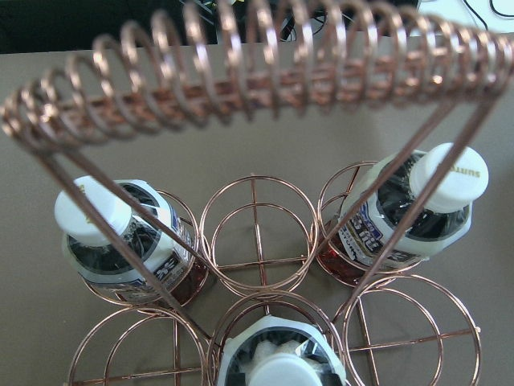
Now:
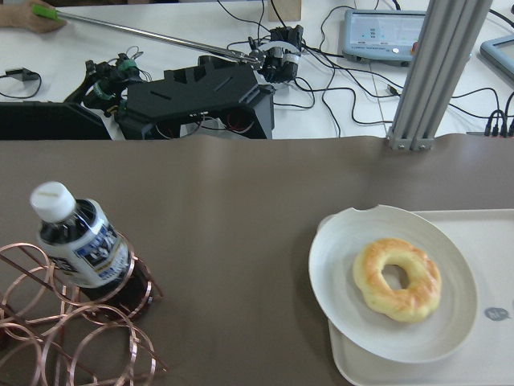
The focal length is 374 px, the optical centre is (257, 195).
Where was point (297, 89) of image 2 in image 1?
out of view
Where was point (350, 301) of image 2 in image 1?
out of view
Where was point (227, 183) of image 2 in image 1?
hidden
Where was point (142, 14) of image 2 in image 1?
out of view
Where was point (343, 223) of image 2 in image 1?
out of view
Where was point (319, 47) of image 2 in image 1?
out of view
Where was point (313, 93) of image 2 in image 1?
out of view
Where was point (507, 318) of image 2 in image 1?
out of view
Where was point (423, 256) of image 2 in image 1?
out of view
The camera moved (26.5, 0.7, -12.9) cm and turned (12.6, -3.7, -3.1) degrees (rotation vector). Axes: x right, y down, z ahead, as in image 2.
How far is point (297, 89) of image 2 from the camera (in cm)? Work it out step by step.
Same point in image 1: out of view, so can't triangulate
Depth by eye: about 87.4 cm
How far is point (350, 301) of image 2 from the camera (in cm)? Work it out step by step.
Same point in image 1: out of view, so can't triangulate
Depth by eye: about 45.2 cm
